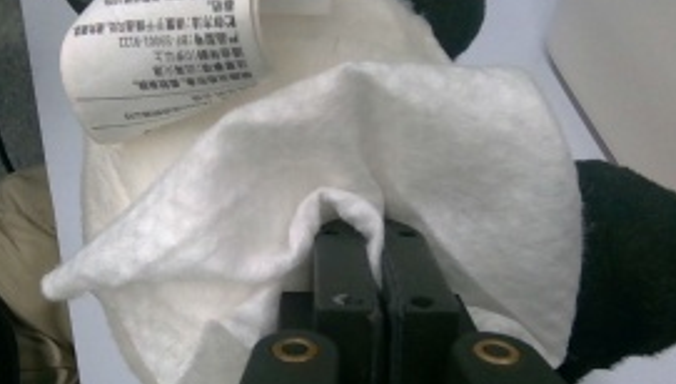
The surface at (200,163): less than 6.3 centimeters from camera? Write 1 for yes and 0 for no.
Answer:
0
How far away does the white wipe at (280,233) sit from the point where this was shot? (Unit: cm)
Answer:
10.8 centimeters
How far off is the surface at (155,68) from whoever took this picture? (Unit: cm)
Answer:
10.6 centimeters
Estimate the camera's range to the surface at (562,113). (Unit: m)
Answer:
0.362 meters
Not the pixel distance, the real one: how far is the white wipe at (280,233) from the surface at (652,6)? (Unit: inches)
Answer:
9.9 inches
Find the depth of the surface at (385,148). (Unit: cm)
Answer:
10.1 centimeters
